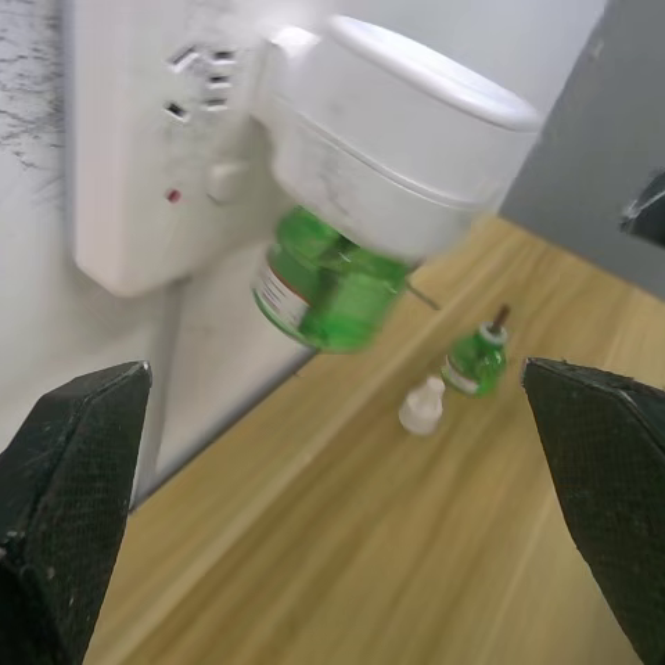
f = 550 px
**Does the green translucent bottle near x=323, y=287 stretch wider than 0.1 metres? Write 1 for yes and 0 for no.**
0

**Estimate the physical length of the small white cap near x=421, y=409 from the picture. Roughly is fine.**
Approximately 0.04 metres

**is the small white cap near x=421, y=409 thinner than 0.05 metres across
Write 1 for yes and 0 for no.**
1

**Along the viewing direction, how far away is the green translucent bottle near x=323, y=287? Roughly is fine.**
Approximately 0.16 metres

